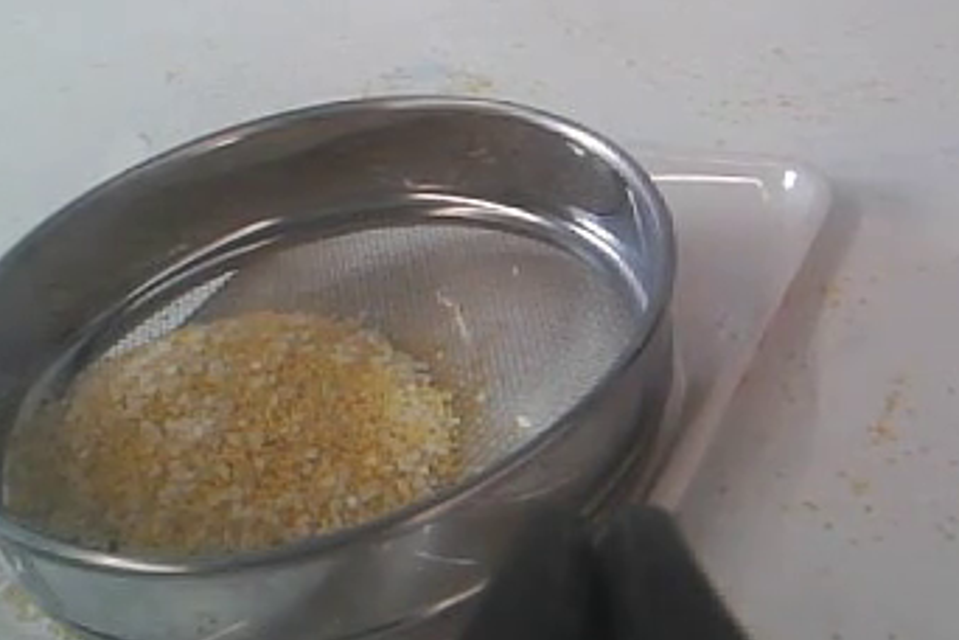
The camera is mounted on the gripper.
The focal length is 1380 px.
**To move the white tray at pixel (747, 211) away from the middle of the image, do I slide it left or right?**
right

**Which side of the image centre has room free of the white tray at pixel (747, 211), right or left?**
left

